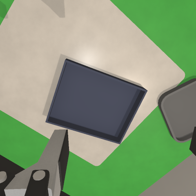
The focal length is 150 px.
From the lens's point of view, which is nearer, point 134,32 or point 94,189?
point 134,32

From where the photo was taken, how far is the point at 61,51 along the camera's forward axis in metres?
0.33

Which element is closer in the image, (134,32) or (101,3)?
(101,3)

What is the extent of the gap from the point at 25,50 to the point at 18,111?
0.15 metres

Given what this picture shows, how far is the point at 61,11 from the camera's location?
1.009 ft

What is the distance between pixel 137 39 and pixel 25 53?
24.6cm

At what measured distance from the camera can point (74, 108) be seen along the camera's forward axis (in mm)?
377

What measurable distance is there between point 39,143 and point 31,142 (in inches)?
0.84

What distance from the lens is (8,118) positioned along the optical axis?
376mm

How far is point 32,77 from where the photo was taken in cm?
34.6

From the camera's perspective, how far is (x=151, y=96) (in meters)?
0.39

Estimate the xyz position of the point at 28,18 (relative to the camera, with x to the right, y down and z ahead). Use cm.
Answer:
(-14.0, -15.9, 30.6)

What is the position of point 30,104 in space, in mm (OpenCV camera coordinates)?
(-163, 15, 367)

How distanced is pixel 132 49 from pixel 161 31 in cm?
7.1

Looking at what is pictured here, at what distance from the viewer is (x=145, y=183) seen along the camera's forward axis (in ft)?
1.60

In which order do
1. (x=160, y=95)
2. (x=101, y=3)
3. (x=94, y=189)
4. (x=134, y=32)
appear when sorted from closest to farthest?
(x=101, y=3)
(x=134, y=32)
(x=160, y=95)
(x=94, y=189)

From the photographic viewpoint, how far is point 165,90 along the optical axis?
0.39m
